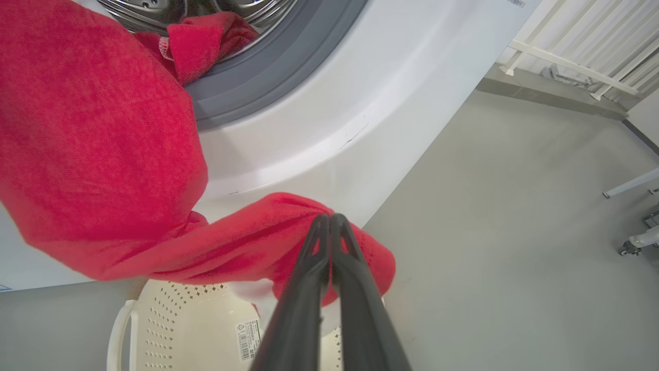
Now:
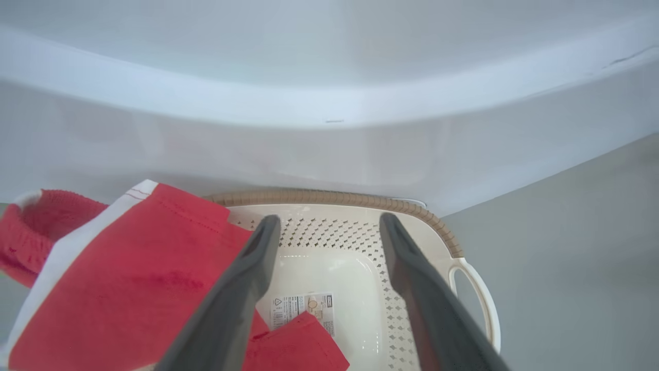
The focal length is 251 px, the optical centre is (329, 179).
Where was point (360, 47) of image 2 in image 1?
[231, 148]
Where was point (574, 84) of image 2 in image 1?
[347, 140]
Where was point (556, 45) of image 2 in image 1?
[327, 126]
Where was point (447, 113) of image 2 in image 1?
[295, 167]
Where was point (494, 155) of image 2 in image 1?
[345, 182]
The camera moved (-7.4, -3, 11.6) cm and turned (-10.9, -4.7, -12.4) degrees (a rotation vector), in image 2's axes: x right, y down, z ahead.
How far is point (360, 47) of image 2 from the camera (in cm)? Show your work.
Match in image 1: (231, 148)
Lens distortion: small
Without the rotation = (231, 148) rotated by (10.9, 4.7, 12.4) degrees = (264, 81)
Disparity in x = 264 - 360 = -96 px
Pixels from centre = 264 - 329 = -65 px
Depth = (focal length * move right - pixels from centre * move ahead) / disparity = (251 * (-7.4) - (-65) * 11.6) / (-96) = (-1857.4 - (-754)) / (-96) = -1103.4 / (-96) = 11.5 cm
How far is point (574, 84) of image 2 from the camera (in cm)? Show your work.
Match in image 1: (347, 140)
Lens distortion: too large to triangulate
Estimated depth ≈ 12.1 cm
